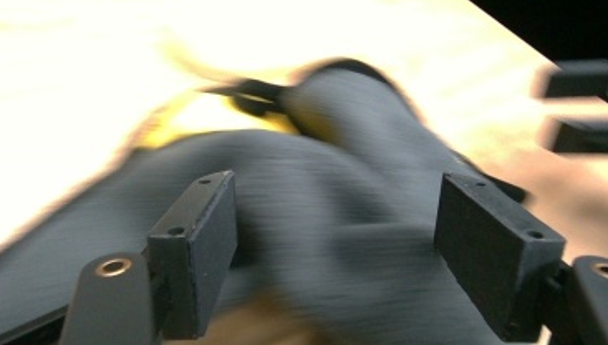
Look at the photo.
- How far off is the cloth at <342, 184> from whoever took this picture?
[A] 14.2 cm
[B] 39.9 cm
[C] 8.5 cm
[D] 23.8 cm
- [A]
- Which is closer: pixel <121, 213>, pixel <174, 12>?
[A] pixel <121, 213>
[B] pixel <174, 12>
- [A]
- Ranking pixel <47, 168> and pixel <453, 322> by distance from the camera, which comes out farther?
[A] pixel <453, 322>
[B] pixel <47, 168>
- [B]
